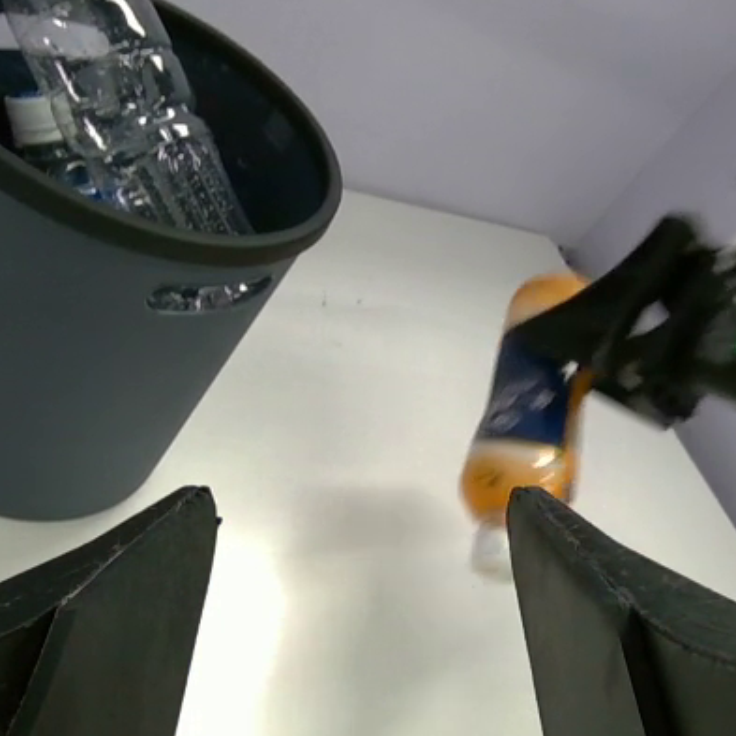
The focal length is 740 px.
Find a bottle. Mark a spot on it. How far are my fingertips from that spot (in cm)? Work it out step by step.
Where the fingertips would meet: pixel (358, 499), depth ≈ 14.9 cm
Bottle: pixel (92, 38), depth ≈ 32.5 cm
Ahead = object depth − fingertip depth = 32.5 − 14.9 = 17.6 cm
Right of the fingertips ≈ -12.6 cm
Down from the fingertips ≈ -18.7 cm
Straight-line distance = √(ahead² + right² + down²) = √(17.6² + (-12.6)² + (-18.7)²) = 28.6 cm
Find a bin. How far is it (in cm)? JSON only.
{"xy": [58, 351], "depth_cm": 29.5}
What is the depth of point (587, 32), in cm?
79.0
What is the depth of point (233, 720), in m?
0.417
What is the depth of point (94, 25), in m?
0.324
